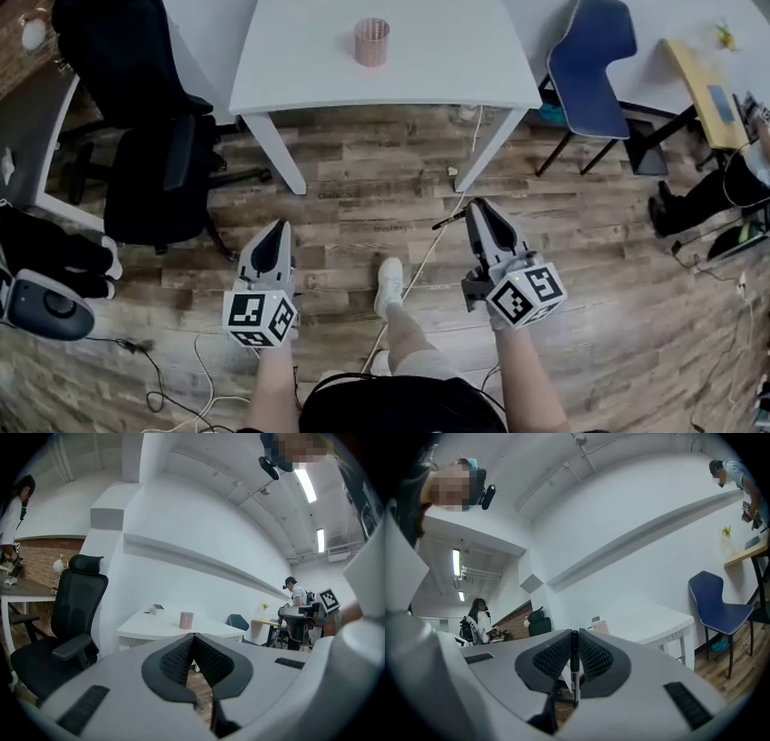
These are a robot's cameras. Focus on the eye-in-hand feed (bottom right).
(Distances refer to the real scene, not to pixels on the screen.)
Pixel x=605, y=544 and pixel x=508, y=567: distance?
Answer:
About 2876 millimetres, straight-line.
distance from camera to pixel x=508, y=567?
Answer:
It's about 2410 millimetres away.
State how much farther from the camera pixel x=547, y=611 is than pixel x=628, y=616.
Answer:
Around 318 millimetres deeper.
